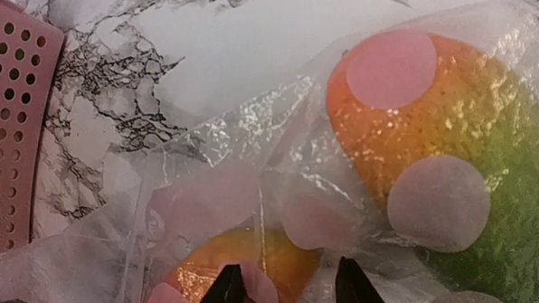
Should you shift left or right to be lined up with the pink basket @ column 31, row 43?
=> My answer: left.
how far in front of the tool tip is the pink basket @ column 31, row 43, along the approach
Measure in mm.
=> The pink basket @ column 31, row 43: 122 millimeters.
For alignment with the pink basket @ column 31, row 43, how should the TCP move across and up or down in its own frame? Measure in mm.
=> The gripper should go 190 millimeters left and 59 millimeters up.
